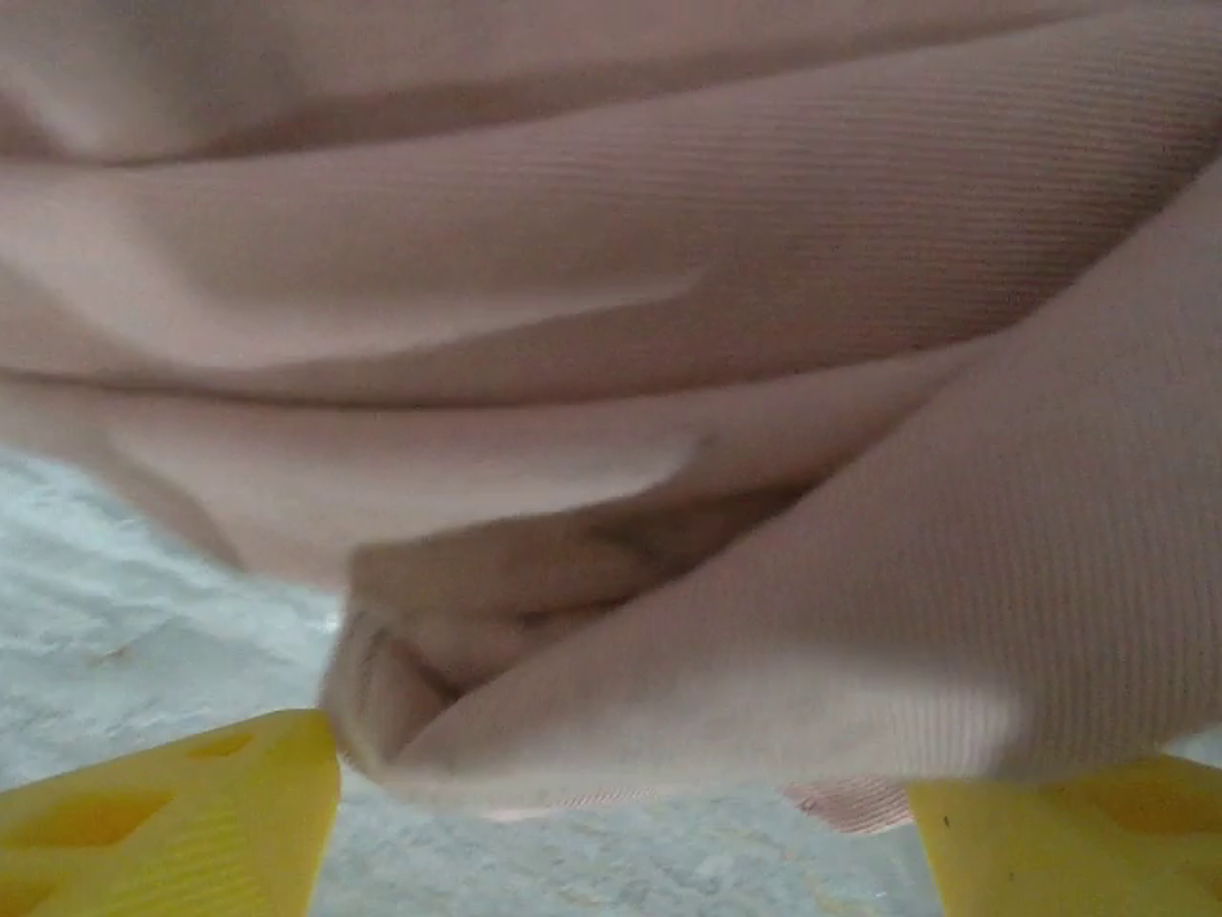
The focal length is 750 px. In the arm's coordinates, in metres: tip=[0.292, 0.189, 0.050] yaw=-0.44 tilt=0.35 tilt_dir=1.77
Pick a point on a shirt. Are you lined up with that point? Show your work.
Shirt: pixel (669, 287)
Going straight down, the gripper lands at: (622, 741)
Offset right in the image ≈ 0.004 m
Offset up in the image ≈ 0.056 m
Image right, in the arm's axes = (cos(yaw), sin(yaw)) = (cos(-0.44), sin(-0.44)) = (0.905, -0.426)
Image up, in the arm's axes = (-sin(yaw), cos(yaw)) = (0.426, 0.905)
Move = offset right · image right + offset up · image up = 0.004 · (0.905, -0.426) + 0.056 · (0.426, 0.905) = (0.027, 0.049) m
New position = tip + move = (0.292, 0.189) + (0.027, 0.049) = (0.319, 0.238) m
Length of the move = √(0.027² + 0.049²) = 0.056 m
Lined up (within 0.02 m)? 0.056 ≥ 0.02, so no
